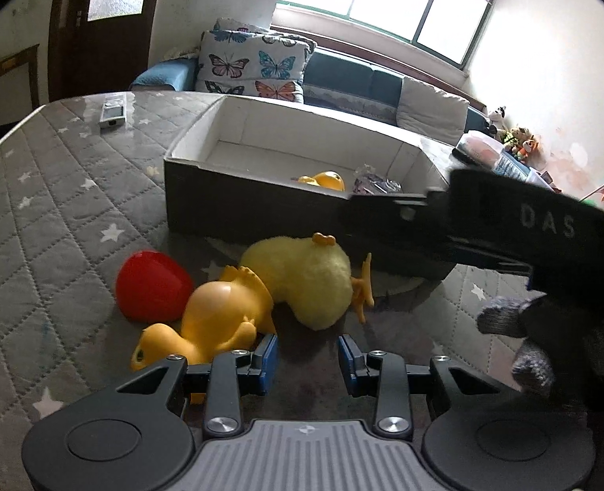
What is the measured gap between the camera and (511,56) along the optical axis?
5.884 ft

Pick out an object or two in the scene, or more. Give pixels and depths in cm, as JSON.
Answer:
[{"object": "orange rubber duck", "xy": [215, 323], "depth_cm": 14.5}, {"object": "red ball", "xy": [151, 286], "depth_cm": 17.2}, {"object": "dark cardboard box", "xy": [227, 205], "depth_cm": 21.8}]

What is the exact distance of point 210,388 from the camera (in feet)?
0.248

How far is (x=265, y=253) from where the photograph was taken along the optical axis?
7.54 inches

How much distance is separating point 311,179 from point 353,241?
3.04 inches

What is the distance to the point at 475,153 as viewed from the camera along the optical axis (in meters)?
0.670

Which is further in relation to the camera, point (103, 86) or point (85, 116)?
point (103, 86)

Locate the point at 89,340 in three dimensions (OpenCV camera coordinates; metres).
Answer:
(-0.146, 0.061, 0.153)

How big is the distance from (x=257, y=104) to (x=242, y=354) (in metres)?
0.325

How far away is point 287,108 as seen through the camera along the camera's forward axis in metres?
0.345

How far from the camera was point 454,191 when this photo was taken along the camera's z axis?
0.225 ft

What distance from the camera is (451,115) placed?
183.1cm

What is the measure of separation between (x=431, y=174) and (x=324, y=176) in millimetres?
155

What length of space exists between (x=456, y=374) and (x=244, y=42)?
1.724 m

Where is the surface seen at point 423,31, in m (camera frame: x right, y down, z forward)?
(1.168, -2.161, 2.155)

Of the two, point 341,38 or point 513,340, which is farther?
point 341,38

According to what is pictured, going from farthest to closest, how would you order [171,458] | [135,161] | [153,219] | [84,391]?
1. [135,161]
2. [153,219]
3. [84,391]
4. [171,458]

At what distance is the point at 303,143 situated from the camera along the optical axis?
378 millimetres
